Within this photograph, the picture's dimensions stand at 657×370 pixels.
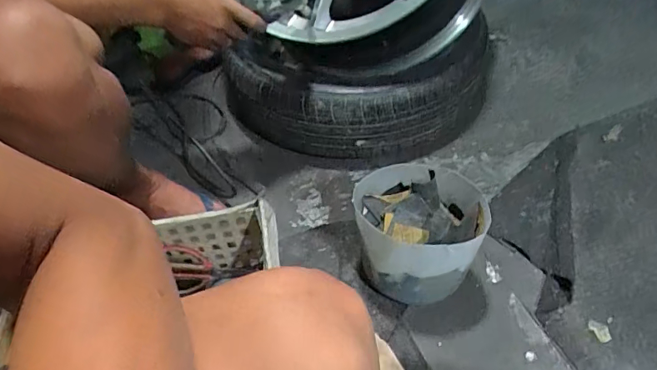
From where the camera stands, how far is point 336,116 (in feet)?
2.629

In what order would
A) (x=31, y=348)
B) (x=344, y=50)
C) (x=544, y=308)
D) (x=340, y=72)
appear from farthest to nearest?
(x=340, y=72) > (x=344, y=50) > (x=544, y=308) > (x=31, y=348)

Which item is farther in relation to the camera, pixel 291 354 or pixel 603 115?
pixel 603 115

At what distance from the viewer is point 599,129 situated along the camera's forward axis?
0.851 meters

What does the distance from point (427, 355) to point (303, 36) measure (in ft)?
1.680

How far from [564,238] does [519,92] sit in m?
0.367

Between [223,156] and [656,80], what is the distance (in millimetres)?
866

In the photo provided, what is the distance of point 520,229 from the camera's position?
73.9 cm

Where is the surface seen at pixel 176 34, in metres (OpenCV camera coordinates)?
(-0.213, -0.211, 0.655)

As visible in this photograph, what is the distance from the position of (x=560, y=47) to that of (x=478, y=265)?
60.1 centimetres

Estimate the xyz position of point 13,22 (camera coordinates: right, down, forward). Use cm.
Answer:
(-26.7, -13.8, 39.7)

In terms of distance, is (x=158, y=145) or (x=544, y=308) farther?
(x=158, y=145)

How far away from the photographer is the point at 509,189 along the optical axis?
80.0cm

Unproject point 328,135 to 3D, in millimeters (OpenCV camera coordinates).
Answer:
(1, -88, 833)

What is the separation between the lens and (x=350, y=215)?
2.603 feet

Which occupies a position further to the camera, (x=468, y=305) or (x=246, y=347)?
(x=468, y=305)

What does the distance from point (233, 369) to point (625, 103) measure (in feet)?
3.024

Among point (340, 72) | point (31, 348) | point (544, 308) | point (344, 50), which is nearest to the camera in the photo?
point (31, 348)

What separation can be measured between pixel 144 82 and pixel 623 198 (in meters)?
0.928

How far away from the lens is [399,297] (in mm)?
651

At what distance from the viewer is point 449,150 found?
858 mm

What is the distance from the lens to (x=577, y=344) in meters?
0.616

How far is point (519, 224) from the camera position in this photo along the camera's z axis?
748mm
